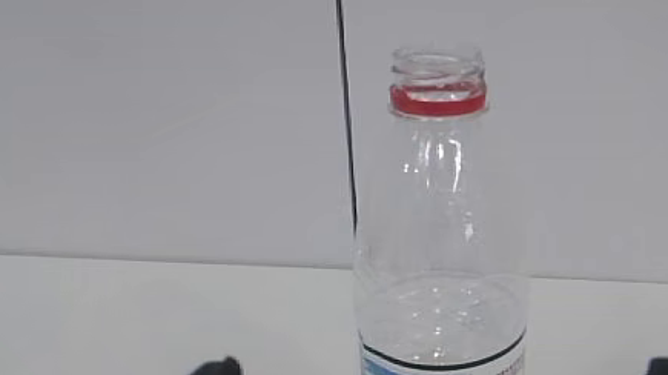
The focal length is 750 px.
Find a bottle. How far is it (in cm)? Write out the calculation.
Location: (441, 288)
Opposite edges: (360, 329), (524, 329)
Apparent size = 524 - 360 = 164 px
Real size: about 5.7 cm
Depth = focal length * real size / apparent size = 750 * 5.7 / 164 = 26.1 cm
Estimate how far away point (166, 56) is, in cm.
50.3
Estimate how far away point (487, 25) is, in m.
0.47
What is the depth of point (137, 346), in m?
0.48
